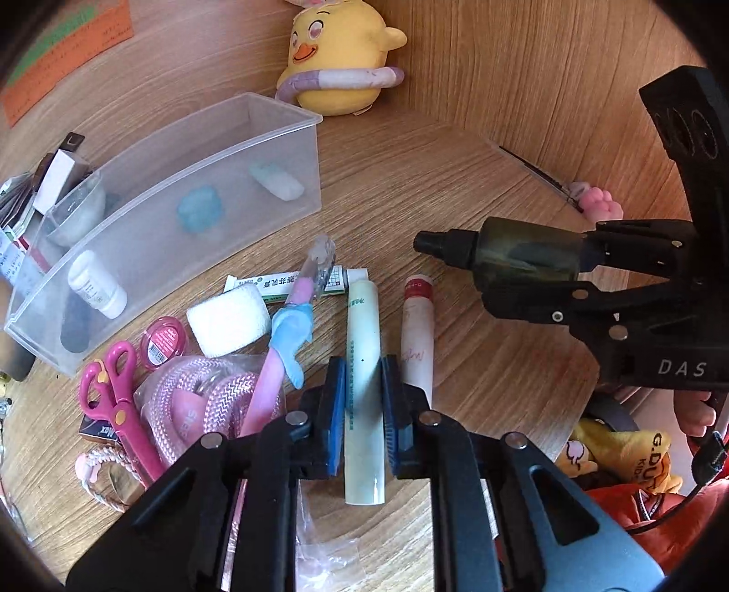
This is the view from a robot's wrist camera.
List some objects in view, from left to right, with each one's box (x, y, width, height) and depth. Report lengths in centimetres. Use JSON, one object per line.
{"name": "round pink container", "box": [140, 316, 48, 54], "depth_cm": 13.0}
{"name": "pink braided rope", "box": [145, 357, 113, 110], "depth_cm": 9.9}
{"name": "white sponge", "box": [186, 283, 85, 75], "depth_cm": 10.9}
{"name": "pink pen", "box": [240, 235, 94, 201], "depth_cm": 13.6}
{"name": "white tube with red cap", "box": [400, 275, 34, 130], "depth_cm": 12.2}

